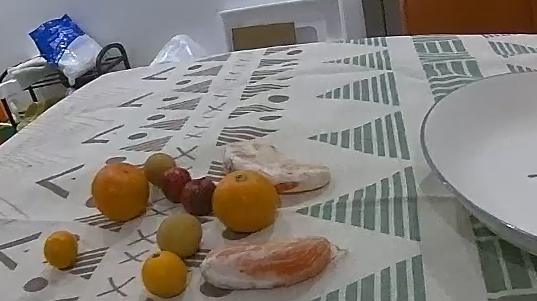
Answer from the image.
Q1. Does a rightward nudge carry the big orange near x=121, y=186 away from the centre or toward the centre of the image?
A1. Toward the centre

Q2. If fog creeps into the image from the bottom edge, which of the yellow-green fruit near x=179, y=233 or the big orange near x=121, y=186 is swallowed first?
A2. The yellow-green fruit

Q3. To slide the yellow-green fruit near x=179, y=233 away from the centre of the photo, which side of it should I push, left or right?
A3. Right

